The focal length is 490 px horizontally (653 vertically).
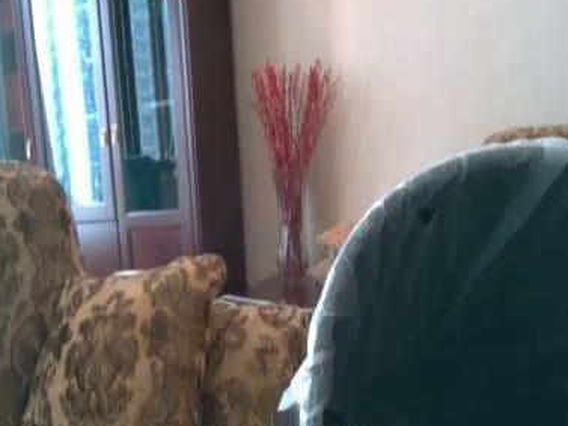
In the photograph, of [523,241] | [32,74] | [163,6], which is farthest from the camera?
[32,74]

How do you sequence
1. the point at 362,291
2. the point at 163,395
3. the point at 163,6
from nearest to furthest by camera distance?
the point at 362,291, the point at 163,395, the point at 163,6

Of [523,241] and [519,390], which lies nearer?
[523,241]

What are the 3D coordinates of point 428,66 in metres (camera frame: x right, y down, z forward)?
(0.640, -0.484, 2.208)

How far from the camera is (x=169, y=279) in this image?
1018 mm

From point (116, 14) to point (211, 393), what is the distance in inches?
72.97

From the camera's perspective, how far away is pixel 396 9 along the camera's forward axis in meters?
2.253

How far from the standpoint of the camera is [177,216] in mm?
2294

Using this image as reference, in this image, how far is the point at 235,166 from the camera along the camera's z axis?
2557 millimetres

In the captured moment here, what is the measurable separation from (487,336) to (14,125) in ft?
9.861

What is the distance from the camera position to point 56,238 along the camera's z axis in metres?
1.213

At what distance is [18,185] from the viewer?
1165 millimetres

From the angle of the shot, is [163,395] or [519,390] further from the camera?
[163,395]

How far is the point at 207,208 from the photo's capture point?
231.6 cm

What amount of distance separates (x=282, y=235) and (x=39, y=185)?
48.75 inches

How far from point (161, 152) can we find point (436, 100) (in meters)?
1.271

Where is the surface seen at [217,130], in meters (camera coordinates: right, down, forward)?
(-0.325, -0.302, 2.419)

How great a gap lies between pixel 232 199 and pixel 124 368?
161.3cm

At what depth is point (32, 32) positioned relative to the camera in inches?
101.85

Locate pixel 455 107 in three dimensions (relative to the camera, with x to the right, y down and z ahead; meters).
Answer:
(0.749, -0.344, 2.166)

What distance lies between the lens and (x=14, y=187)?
1.150 meters

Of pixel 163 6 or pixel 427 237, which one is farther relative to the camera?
pixel 163 6

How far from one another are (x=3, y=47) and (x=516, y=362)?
121.69 inches
